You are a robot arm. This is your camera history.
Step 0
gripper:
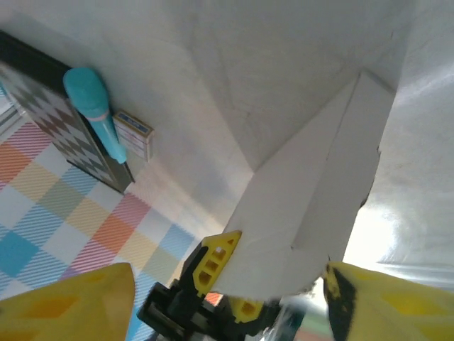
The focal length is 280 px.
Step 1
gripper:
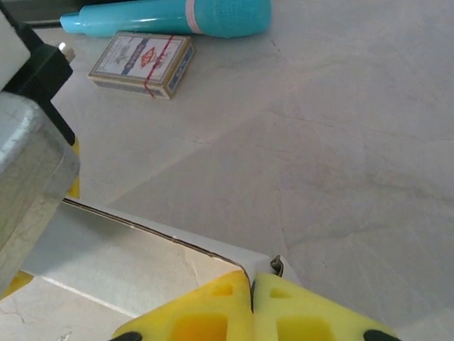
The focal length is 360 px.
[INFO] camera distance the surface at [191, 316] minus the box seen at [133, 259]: -3.3 centimeters.
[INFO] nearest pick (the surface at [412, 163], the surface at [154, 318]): The surface at [154, 318].
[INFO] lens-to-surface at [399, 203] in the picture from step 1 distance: 22.4 centimeters.
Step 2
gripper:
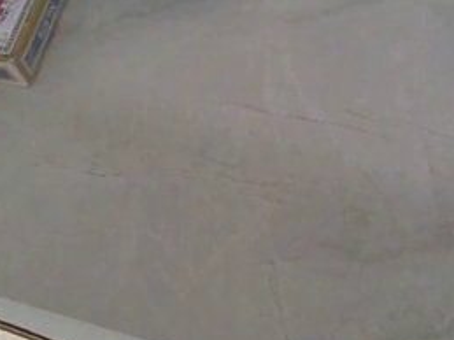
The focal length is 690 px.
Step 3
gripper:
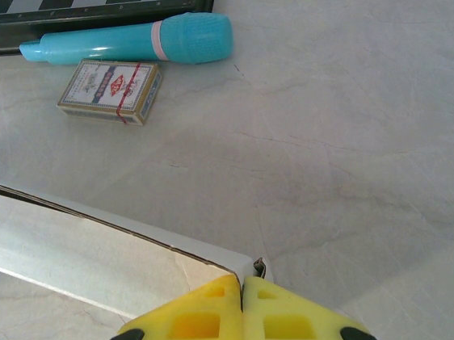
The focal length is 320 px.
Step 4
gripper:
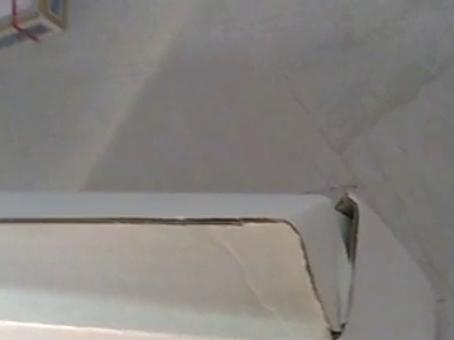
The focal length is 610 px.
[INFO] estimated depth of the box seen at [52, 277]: 13.4 centimeters.
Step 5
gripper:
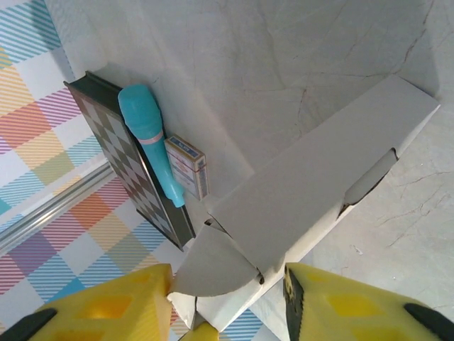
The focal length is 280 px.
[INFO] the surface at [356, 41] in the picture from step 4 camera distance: 26.1 centimeters.
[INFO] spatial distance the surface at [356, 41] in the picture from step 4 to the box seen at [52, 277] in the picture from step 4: 17.5 centimeters.
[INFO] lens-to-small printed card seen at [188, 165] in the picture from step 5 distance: 36.3 centimeters.
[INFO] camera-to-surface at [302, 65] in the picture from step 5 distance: 18.2 centimeters.
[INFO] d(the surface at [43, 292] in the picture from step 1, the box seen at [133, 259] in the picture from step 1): 21.0 centimeters.
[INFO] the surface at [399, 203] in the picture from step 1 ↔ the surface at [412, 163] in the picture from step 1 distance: 3.0 centimeters.
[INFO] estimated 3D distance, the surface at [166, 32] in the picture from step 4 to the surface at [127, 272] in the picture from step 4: 20.0 centimeters.
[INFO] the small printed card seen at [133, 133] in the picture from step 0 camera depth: 40.8 centimeters.
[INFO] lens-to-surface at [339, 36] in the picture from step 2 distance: 28.7 centimeters.
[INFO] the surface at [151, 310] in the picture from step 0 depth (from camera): 22.6 centimeters.
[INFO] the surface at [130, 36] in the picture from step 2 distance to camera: 30.5 centimeters.
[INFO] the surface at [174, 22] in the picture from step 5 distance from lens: 24.3 centimeters.
